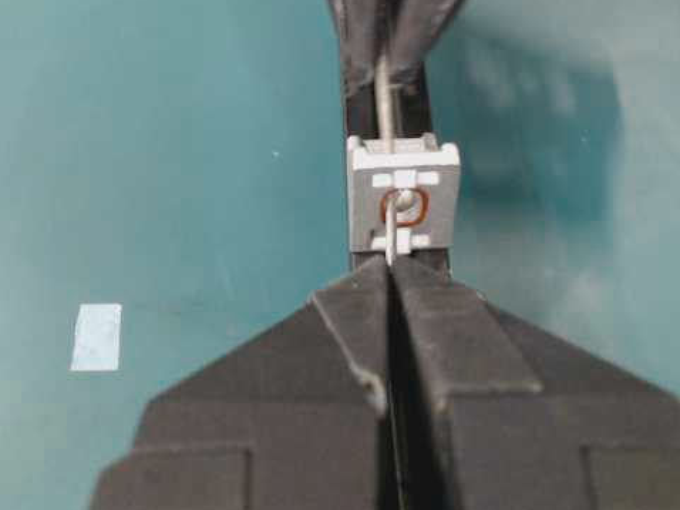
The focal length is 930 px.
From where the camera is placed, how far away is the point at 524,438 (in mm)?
78

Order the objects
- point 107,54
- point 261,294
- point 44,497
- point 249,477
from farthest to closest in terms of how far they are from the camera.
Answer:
1. point 107,54
2. point 261,294
3. point 44,497
4. point 249,477

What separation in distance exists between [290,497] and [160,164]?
0.186m

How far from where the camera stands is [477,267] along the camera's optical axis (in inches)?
8.90

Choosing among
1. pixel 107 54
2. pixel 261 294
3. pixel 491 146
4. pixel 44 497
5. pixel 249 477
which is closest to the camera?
pixel 249 477

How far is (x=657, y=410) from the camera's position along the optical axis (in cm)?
8.1

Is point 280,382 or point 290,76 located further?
point 290,76

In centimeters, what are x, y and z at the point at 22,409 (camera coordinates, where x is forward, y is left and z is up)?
(20.7, 7.1, -3.4)

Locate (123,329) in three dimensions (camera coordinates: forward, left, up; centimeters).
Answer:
(21.8, 5.1, -1.8)

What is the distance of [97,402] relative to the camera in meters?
0.207

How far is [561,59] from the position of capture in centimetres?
26.6

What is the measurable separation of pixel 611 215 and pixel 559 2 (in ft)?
0.265

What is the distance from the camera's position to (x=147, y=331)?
0.713 ft

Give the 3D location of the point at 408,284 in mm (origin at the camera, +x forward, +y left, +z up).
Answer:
(132, -10, -4)

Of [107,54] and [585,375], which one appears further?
[107,54]

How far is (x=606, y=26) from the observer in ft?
0.897

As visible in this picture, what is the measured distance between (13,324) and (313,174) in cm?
8.3

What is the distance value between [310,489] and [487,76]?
208mm

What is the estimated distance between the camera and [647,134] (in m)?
0.249

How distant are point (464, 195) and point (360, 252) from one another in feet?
0.193

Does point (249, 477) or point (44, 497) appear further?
point (44, 497)

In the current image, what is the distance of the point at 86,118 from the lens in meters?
0.255
